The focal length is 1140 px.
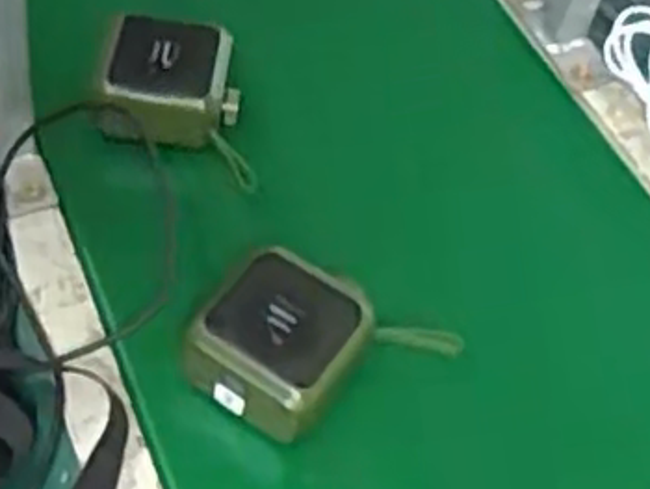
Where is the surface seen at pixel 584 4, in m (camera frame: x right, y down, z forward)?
(0.199, -0.185, 0.892)

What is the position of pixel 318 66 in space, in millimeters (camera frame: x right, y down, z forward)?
(-7, -180, 1147)

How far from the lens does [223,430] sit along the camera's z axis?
688 millimetres

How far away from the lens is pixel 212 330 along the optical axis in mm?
666

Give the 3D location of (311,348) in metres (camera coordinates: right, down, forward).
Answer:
(-0.009, 0.059, 0.663)

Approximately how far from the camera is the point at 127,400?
66.6 cm

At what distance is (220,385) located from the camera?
67.2 centimetres

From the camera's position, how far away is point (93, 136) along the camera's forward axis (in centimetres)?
77.7

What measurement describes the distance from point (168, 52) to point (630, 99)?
35.4cm

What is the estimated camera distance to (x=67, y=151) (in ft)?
2.56

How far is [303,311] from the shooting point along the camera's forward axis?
67.6cm

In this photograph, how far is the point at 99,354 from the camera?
2.201 ft

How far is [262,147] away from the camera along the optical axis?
113.6 centimetres
